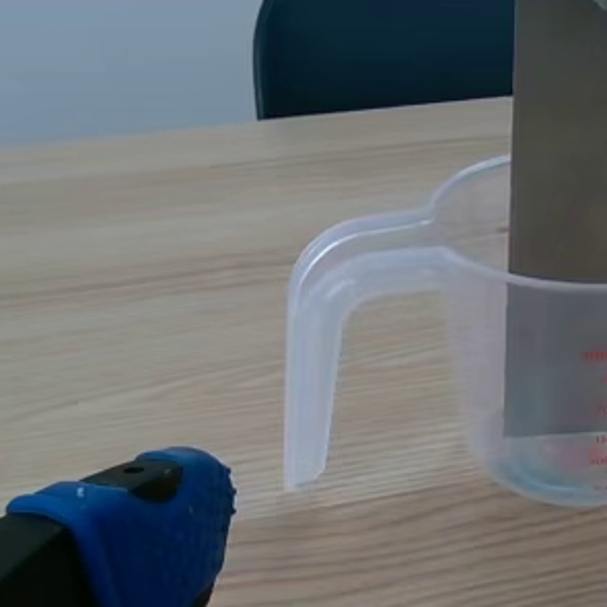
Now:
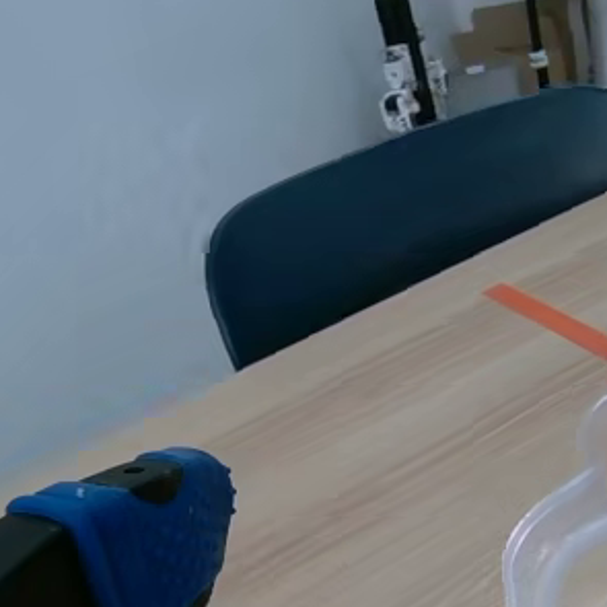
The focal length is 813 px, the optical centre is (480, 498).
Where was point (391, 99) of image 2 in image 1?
out of view
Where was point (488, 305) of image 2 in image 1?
hidden
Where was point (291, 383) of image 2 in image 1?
[286, 145]
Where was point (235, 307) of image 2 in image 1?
[276, 63]
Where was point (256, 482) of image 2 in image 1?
[186, 215]
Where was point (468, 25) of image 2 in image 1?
out of view
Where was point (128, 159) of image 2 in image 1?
out of view
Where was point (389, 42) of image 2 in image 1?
out of view
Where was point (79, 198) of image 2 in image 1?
out of view
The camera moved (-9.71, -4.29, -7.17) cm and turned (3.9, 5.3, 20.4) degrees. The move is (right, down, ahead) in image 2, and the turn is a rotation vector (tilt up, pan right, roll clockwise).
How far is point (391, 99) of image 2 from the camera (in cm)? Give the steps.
Match in image 1: out of view, so can't triangulate
Depth ≈ 171.9 cm
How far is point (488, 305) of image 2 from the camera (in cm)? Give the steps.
Match in image 1: hidden, so can't triangulate
Depth ≈ 60.0 cm
